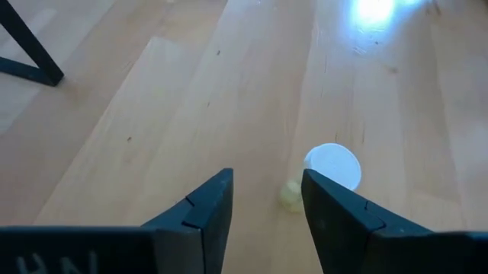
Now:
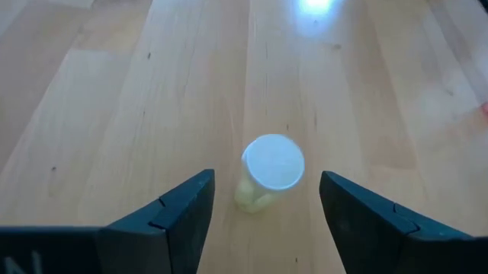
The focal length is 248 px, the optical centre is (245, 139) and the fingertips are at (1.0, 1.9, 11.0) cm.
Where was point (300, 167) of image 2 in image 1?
[357, 178]
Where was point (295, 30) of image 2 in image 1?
[355, 48]
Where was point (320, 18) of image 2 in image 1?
[381, 39]
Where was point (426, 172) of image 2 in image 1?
[468, 207]
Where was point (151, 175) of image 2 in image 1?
[207, 163]
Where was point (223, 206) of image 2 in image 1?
[268, 204]
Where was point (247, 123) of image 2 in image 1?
[299, 130]
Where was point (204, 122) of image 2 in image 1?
[260, 123]
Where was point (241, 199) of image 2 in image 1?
[286, 198]
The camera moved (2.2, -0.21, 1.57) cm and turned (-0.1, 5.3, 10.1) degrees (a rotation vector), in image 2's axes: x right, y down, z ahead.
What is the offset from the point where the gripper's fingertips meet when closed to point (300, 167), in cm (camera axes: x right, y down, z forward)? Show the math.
Same point in image 1: (357, 178)
Lens distortion: small
With the camera's turn undone = (357, 178) rotated by (0.1, -5.3, -10.1) degrees = (335, 159)
Disparity in x = 335 - 300 = 35 px
Pixels from centre = 335 - 245 = 90 px
Depth = (focal length × move right - pixels from centre × move ahead) / disparity = (248 × 2.2 - 90 × 1.57) / 35 = (545.6 - 141.3) / 35 = 404.3 / 35 = 11.6 cm
Right of the camera = (x - centre x) × depth / focal length = (300 - 245) × 11.6 / 248 = 2.6 cm
Down from the camera = (y - centre y) × depth / focal length = (167 - 139) × 11.6 / 248 = 1.3 cm
Offset = (right, down, depth) - fingertips = (2.6, 1.3, 11.6) - (1.0, 1.9, 11.0) = (1.6, -0.6, 0.6) cm
Between the fingers? maybe
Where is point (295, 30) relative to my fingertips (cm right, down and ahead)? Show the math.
Same point in image 1: (355, 48)
Lens distortion: small
With the camera's turn undone = (355, 48) rotated by (0.1, -5.3, -10.1) degrees = (312, 35)
Disparity in x = 312 - 295 = 17 px
Pixels from centre = 312 - 245 = 67 px
Depth = (focal length × move right - pixels from centre × move ahead) / disparity = (248 × 2.2 - 67 × 1.57) / 17 = (545.6 - 105.19) / 17 = 440.41 / 17 = 25.9 cm
Right of the camera = (x - centre x) × depth / focal length = (295 - 245) × 25.9 / 248 = 5.2 cm
Down from the camera = (y - centre y) × depth / focal length = (30 - 139) × 25.9 / 248 = -11.4 cm
Offset = (right, down, depth) - fingertips = (5.2, -11.4, 25.9) - (1.0, 1.9, 11.0) = (4.2, -13.3, 14.9) cm
Between the fingers? no
